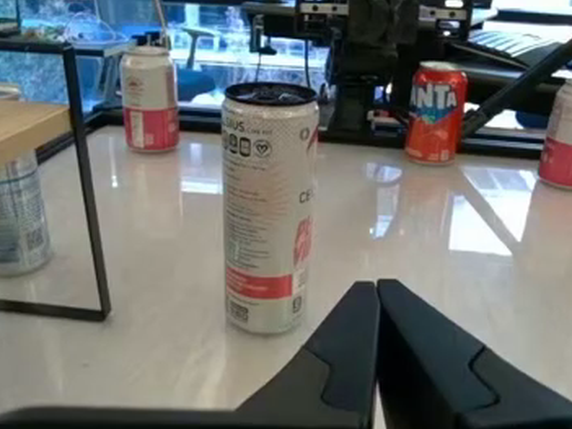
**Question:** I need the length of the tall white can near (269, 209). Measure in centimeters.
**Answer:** 16.8 cm

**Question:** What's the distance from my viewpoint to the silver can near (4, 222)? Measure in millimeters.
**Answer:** 383 mm

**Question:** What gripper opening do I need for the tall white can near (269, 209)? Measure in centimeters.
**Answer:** 5.4 cm

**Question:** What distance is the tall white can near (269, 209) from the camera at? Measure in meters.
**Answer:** 0.308 m

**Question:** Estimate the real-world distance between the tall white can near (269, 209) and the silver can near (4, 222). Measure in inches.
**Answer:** 8.4 in

